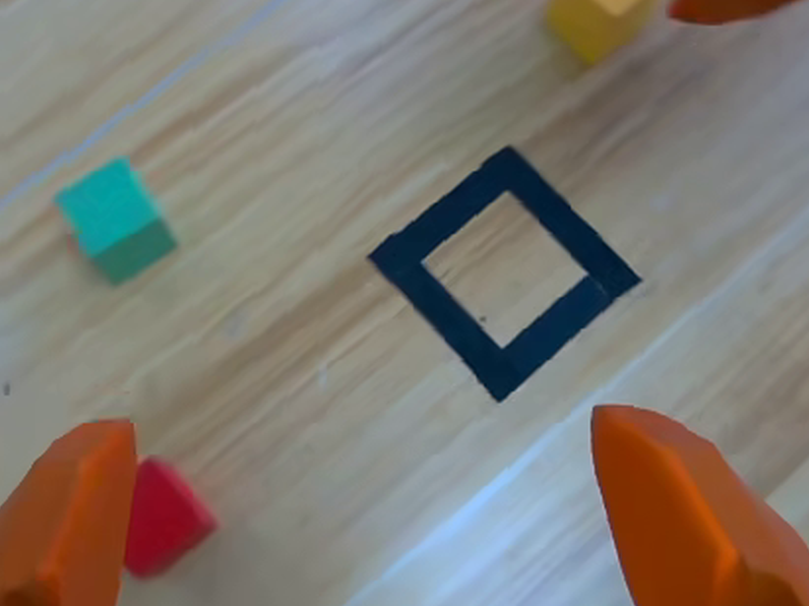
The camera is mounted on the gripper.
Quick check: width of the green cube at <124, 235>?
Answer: My estimate is 0.042 metres.
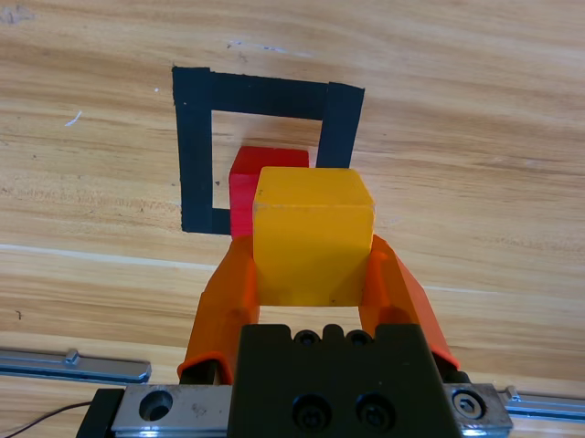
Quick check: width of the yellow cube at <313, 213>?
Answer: My estimate is 0.040 metres.
